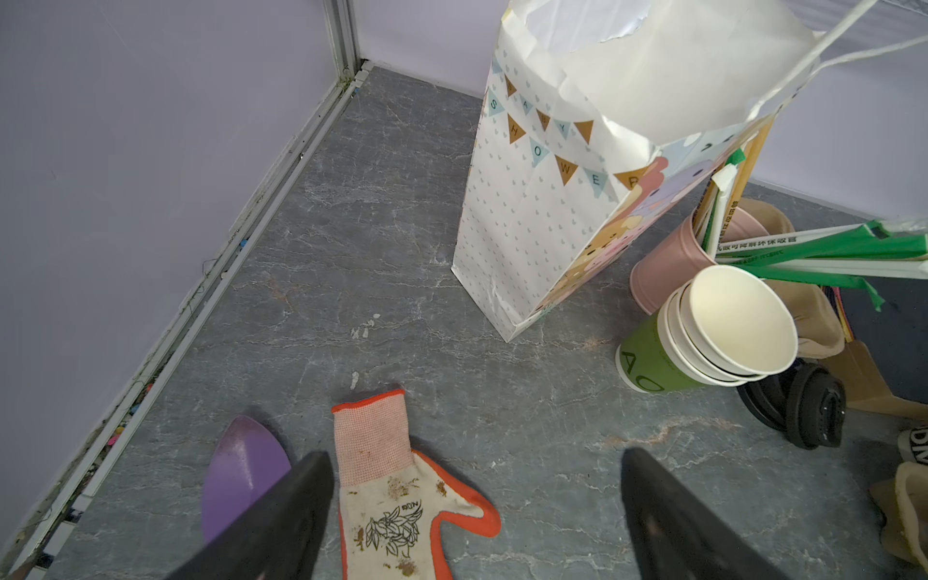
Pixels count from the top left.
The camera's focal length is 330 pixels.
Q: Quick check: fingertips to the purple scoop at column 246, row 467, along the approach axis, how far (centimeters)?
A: 12.5 centimeters.
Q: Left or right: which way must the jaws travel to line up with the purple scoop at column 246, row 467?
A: Left.
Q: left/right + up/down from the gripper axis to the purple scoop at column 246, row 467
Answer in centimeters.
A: Left: 19.4 centimeters, then down: 17.4 centimeters.
